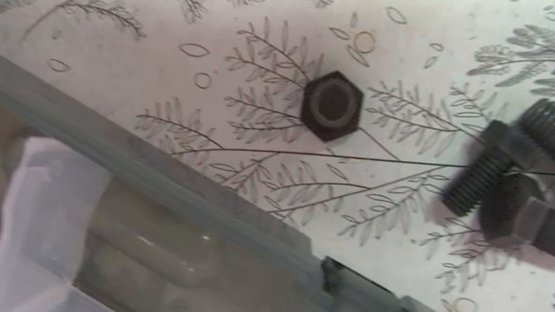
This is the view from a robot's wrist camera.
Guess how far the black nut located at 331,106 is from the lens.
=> about 15.4 centimetres
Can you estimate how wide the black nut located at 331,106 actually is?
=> about 2.3 centimetres
